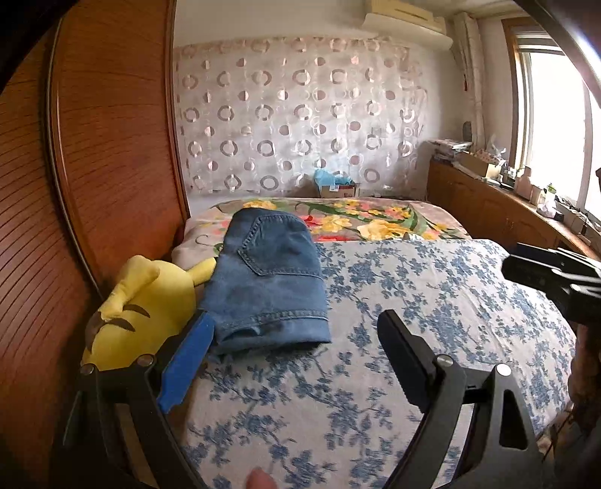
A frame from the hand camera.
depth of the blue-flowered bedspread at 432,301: 0.324 m.
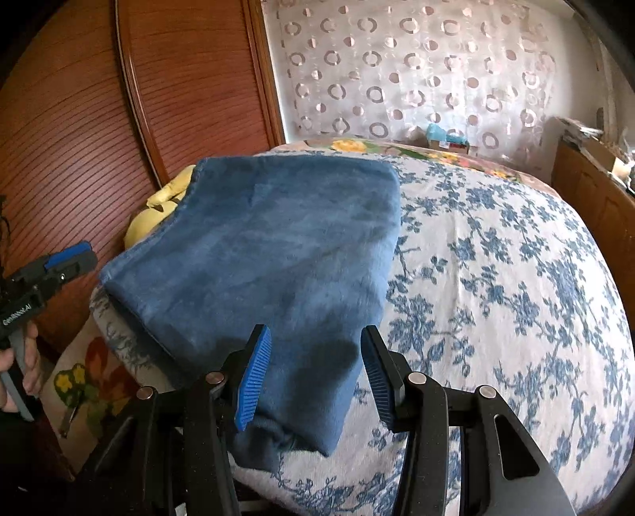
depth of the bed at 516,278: 0.168 m.
